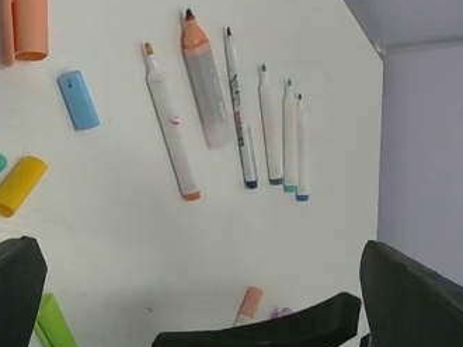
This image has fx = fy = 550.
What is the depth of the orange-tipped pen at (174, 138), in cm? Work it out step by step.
Actual size ≈ 11.1 cm
Opposite edges: (146, 42), (193, 199)
Size in pixels = √((193 - 146)² + (199 - 42)²) = 164 px
Distance = focal length · actual size / size in pixels = 550 · 11.1 / 164 = 37.2 cm
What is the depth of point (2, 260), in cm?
12.4
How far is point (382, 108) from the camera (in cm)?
96.2
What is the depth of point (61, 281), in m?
0.29
